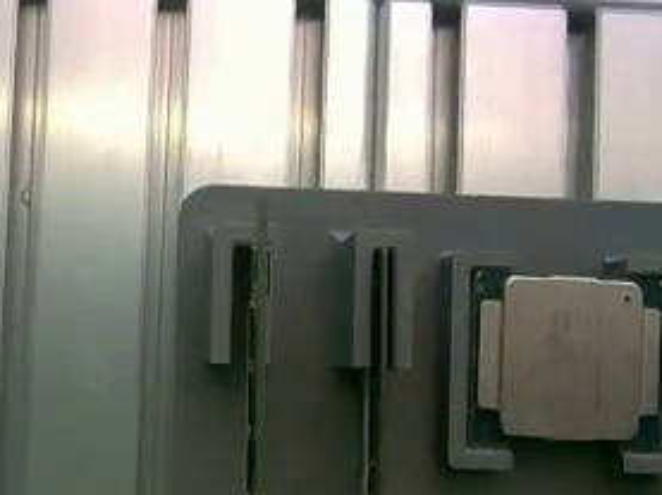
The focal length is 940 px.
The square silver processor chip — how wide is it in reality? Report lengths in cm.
3.9
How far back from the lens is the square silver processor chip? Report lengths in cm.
24.8
